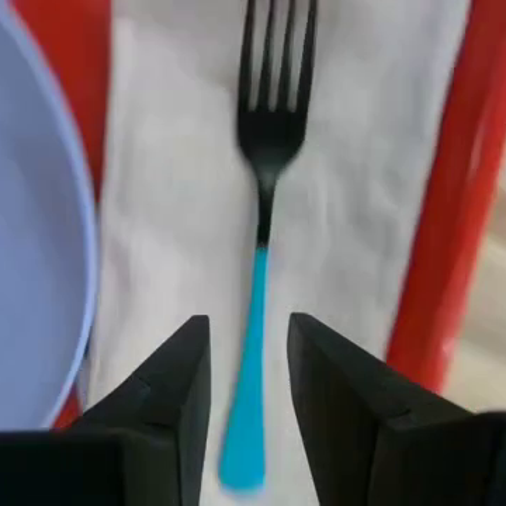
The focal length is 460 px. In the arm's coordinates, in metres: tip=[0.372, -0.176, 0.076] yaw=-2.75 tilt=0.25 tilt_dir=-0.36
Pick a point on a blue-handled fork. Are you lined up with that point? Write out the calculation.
Blue-handled fork: pixel (255, 318)
Where the gripper would land: (267, 266)
Offset right in the picture ≈ -0.004 m
Offset up in the picture ≈ -0.021 m
Picture right, in the arm's axes = (cos(yaw), sin(yaw)) = (cos(-2.75), sin(-2.75)) = (-0.924, -0.382)
Picture up, in the arm's axes = (-sin(yaw), cos(yaw)) = (0.382, -0.924)
Move = offset right × picture right + offset up × picture up = -0.004 × (-0.924, -0.382) + (-0.021) × (0.382, -0.924) = (-0.004, 0.021) m
New position = tip + move = (0.372, -0.176) + (-0.004, 0.021) = (0.368, -0.155) m
Distance to move = √((-0.004)² + 0.021²) = 0.021 m
Lined up (within 0.02 m)? 0.021 ≥ 0.02, so no
